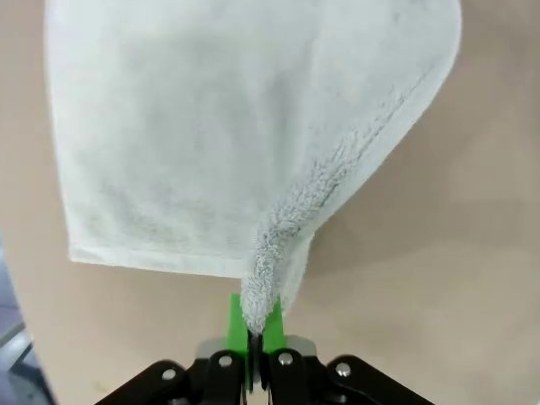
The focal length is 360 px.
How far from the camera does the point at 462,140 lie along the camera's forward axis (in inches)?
8.53

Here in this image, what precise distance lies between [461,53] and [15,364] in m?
1.875

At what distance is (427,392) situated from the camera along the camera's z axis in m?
0.275

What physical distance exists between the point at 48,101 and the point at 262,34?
19.5cm

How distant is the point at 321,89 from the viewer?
22.5 cm

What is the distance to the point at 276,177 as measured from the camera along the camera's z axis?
0.814 feet

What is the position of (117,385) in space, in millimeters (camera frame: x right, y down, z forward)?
(-173, 208, 348)

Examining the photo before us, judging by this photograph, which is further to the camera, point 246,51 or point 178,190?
point 178,190

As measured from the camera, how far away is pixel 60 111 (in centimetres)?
26.5

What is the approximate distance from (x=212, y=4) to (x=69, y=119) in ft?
0.495

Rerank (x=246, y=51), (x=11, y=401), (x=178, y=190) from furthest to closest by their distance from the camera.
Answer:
1. (x=11, y=401)
2. (x=178, y=190)
3. (x=246, y=51)

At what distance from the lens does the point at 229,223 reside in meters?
0.264

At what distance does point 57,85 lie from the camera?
0.850 feet

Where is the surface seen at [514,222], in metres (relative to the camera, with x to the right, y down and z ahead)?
(0.180, 0.013, 0.222)

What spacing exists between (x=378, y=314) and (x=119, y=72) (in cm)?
27.2

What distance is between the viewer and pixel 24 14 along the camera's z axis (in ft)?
0.811

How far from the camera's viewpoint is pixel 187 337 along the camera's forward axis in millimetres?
303

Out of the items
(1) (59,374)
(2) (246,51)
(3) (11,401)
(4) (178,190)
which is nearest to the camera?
(2) (246,51)

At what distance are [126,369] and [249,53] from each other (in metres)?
0.330

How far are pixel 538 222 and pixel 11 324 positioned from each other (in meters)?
2.386

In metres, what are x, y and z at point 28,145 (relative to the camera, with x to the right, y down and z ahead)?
(-0.225, -0.057, 0.282)

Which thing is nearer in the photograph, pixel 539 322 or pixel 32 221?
pixel 539 322

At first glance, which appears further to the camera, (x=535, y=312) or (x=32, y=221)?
(x=32, y=221)
